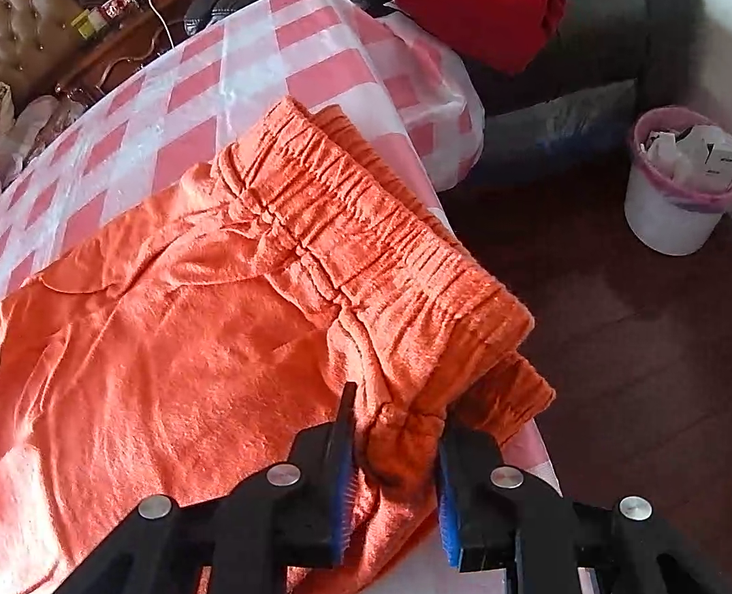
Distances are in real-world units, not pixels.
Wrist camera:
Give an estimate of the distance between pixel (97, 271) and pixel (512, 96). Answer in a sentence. The distance is about 636 millimeters.
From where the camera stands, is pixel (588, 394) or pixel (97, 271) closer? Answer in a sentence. Pixel (97, 271) sits closer.
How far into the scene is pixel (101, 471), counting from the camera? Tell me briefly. About 155 millimeters from the camera.
